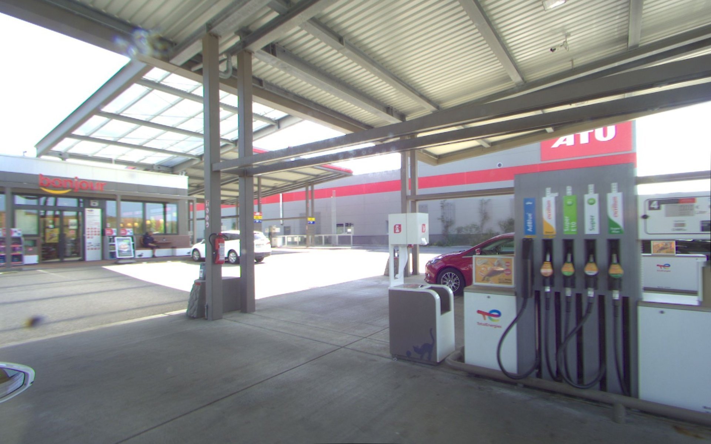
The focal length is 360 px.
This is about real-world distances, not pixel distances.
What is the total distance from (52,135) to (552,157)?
29.7 meters

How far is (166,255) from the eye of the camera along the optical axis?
1973 cm

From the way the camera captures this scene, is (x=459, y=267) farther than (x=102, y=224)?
No

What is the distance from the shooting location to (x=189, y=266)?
1526cm

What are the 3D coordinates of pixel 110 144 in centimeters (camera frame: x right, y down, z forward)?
(-1038, -343, 1541)

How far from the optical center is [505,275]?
3820mm

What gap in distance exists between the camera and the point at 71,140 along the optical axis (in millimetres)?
16429

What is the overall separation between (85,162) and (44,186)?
2.96 meters

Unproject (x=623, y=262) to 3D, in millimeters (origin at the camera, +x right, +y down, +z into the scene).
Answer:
(2226, 274, 3024)

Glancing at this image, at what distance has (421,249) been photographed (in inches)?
167

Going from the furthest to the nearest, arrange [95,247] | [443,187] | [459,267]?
[443,187]
[95,247]
[459,267]

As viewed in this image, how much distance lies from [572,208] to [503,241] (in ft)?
2.16

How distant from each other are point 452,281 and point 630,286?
17.7 ft

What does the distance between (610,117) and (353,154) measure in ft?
9.96

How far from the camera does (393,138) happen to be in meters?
4.20

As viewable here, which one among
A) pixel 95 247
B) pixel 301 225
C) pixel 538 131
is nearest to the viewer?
pixel 538 131

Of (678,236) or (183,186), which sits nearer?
(678,236)

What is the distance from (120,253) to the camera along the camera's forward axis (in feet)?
53.2

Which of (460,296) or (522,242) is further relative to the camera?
(460,296)

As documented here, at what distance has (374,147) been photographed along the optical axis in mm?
5062

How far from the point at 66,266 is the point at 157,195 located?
4.82 meters

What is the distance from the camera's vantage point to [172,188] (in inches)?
794

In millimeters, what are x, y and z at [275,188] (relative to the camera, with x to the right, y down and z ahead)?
(-7672, -3702, 34672)
